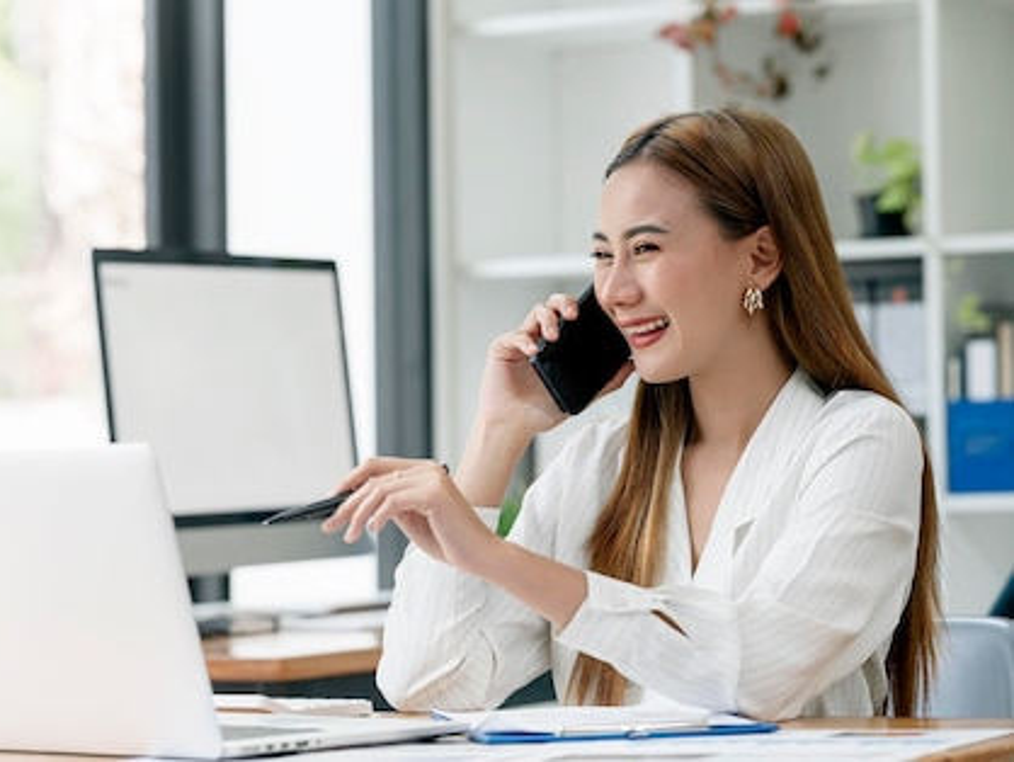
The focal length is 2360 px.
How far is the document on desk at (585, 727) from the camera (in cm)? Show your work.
Endpoints: (466, 723), (775, 725)
Actual size ~ 25.3 cm
Apparent size = sqrt((775 - 466)**2 + (725 - 723)**2) = 309 px
Depth = focal length * actual size / apparent size = 2360 * 25.3 / 309 = 193.2 cm
